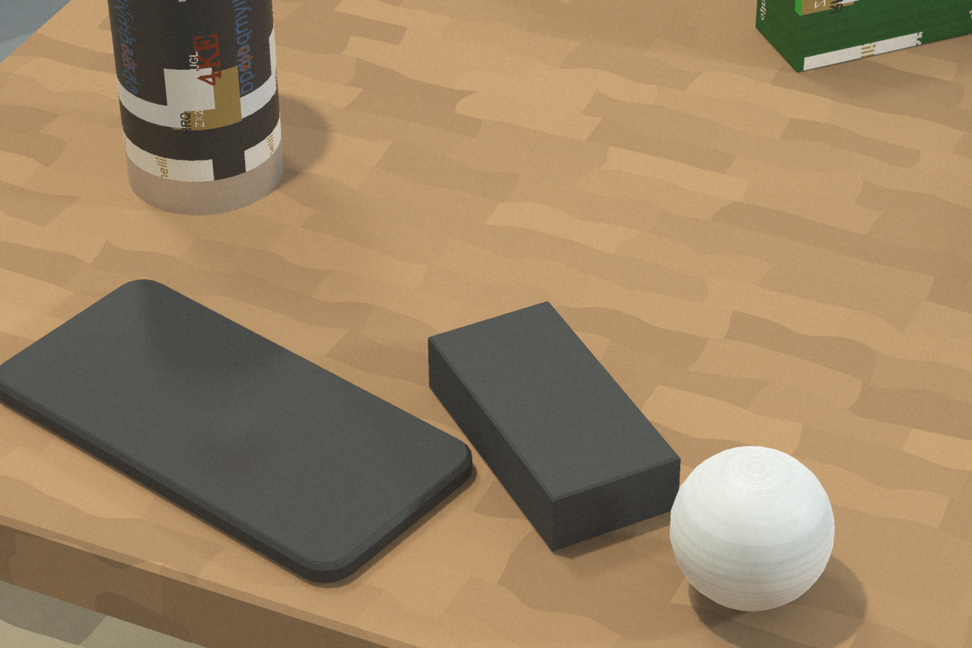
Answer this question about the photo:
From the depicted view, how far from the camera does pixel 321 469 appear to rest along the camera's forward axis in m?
0.800

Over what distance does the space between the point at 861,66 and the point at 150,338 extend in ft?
1.053

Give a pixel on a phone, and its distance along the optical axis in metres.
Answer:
(236,429), 0.816 metres

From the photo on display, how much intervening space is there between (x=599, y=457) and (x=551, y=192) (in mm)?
179

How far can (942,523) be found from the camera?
2.593 ft

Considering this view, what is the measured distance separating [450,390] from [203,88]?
153 mm

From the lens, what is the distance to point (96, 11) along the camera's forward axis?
1.042 m

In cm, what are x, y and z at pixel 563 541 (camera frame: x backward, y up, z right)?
(-78.0, -6.7, 2.4)

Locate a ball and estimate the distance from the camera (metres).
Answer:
(752, 528), 0.728 metres

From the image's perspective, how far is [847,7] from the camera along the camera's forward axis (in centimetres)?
98.9

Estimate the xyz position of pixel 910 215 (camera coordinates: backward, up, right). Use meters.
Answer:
(-0.922, 0.040, 0.155)

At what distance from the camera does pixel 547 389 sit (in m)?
0.809

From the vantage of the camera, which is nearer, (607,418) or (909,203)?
(607,418)

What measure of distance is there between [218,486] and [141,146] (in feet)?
0.567

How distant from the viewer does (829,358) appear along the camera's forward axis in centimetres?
85.6

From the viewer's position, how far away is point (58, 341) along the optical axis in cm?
85.3

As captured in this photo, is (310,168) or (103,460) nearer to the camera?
(103,460)

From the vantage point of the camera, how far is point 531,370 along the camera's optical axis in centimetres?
81.6

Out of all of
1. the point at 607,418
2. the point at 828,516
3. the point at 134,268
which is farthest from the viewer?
the point at 134,268
